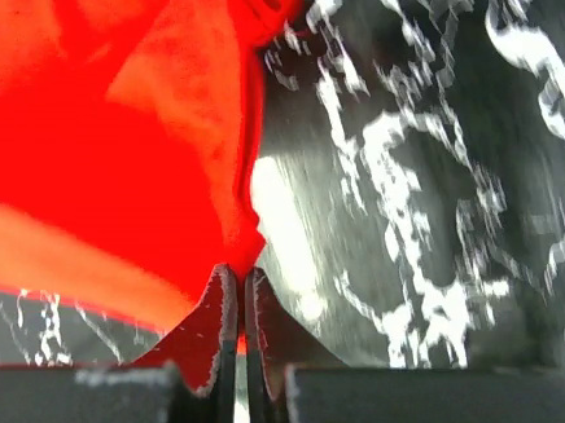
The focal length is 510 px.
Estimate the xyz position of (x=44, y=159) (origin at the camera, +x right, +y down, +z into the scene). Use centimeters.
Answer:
(-13.7, -3.0, 28.3)

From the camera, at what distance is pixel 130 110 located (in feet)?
0.883

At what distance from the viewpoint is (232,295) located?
0.116 meters

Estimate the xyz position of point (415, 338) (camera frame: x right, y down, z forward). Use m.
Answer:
(0.085, 0.082, 0.334)

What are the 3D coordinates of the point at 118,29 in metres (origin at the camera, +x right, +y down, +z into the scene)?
(-0.091, -0.102, 0.276)

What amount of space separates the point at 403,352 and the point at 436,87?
0.565ft

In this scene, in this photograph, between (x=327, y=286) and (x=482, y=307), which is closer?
(x=482, y=307)

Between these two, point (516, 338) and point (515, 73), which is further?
point (516, 338)

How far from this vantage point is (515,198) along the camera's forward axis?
285 mm

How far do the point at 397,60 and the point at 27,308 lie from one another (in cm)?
37.5

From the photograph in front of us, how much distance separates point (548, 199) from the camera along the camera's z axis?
0.280 m

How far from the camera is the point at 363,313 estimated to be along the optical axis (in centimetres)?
33.9

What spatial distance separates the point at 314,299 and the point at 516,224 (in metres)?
0.133

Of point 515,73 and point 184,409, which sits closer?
point 184,409

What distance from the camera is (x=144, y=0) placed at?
0.272 metres

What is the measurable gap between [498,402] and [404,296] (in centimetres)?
30.1

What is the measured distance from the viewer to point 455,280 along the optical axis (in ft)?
1.023

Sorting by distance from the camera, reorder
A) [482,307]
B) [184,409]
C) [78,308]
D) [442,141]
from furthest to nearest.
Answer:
[78,308], [482,307], [442,141], [184,409]

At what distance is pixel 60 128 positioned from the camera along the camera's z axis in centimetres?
28.2

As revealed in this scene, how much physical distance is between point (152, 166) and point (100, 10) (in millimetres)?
95

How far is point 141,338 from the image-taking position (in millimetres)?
410

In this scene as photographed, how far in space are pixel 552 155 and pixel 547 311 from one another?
0.093 meters

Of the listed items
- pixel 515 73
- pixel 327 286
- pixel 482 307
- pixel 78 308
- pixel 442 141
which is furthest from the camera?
pixel 78 308
